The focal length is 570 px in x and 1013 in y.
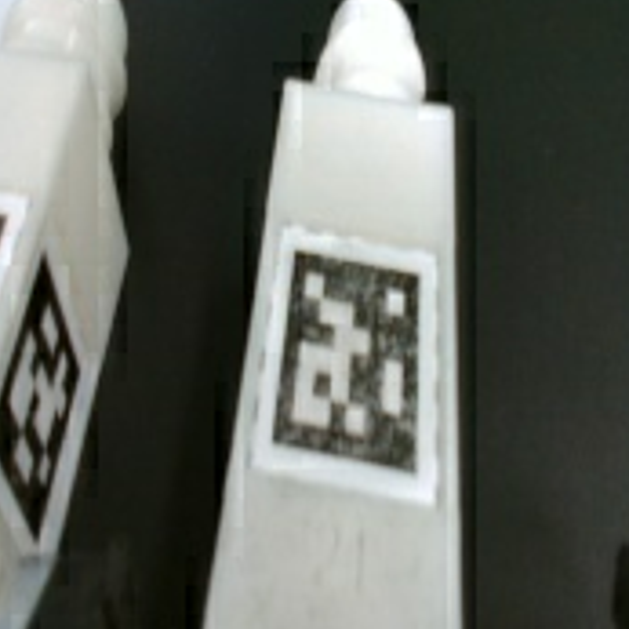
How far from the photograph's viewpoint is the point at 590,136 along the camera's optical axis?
141 millimetres

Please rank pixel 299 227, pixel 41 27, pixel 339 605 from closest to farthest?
pixel 339 605 → pixel 299 227 → pixel 41 27

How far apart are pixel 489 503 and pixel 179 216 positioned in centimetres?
7.4

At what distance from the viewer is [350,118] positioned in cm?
9.5

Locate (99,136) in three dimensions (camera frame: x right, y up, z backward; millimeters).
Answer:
(-39, 18, -106)

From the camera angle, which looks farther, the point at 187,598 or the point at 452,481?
the point at 187,598

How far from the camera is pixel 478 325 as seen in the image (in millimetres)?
120

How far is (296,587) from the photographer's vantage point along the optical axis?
6.7 cm

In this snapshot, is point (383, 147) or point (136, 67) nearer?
point (383, 147)

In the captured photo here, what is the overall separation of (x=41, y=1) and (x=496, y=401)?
10.0 centimetres

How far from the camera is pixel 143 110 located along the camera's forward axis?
0.14 m

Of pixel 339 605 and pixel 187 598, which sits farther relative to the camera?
pixel 187 598

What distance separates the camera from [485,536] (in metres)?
0.10

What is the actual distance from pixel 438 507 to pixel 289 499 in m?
0.02

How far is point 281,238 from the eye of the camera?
0.09m

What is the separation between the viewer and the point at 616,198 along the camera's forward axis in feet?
0.44

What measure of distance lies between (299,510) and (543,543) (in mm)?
55

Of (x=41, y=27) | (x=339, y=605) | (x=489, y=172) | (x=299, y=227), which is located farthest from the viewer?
(x=489, y=172)

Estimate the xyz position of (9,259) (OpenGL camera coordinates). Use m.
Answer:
(-0.045, 0.005, -0.087)

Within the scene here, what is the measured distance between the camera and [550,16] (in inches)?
6.17

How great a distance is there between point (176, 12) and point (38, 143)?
68mm

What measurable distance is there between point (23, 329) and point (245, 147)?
6.1cm

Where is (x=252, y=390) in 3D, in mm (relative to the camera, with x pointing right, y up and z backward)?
(-8, -6, -77)
